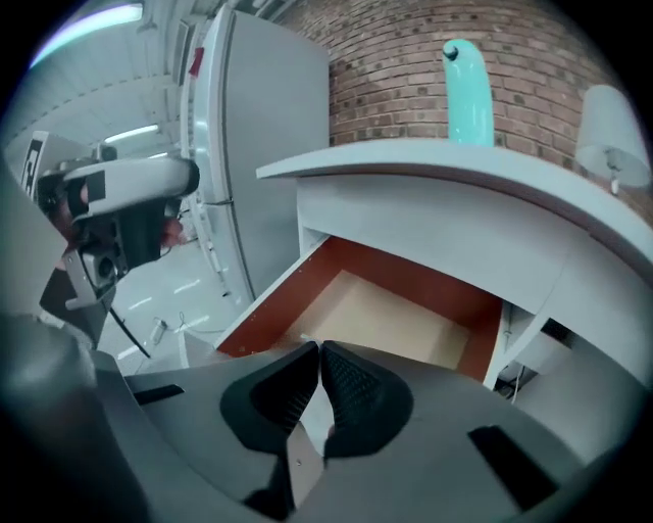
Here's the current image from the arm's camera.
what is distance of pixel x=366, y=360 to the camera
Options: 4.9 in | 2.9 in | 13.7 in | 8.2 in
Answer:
2.9 in
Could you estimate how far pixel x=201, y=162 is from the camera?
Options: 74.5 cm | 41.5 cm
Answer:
41.5 cm
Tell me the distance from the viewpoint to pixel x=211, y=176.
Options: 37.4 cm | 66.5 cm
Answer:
37.4 cm
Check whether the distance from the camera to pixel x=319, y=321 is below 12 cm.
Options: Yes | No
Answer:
No
